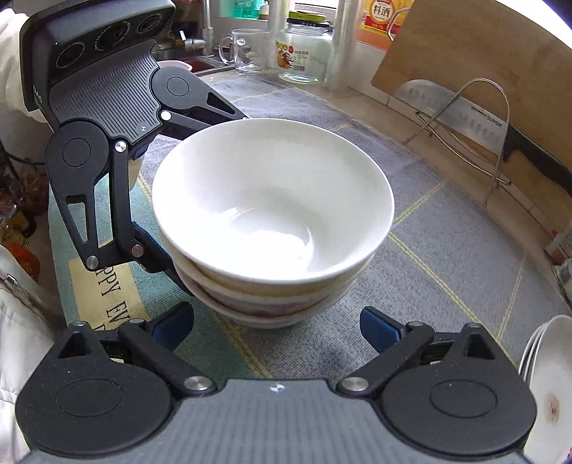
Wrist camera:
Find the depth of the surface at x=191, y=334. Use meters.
0.156
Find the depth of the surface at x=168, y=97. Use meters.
0.150
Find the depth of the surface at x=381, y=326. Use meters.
0.110
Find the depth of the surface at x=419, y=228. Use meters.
0.228
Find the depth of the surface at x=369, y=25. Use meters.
0.350
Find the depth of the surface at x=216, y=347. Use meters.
0.153
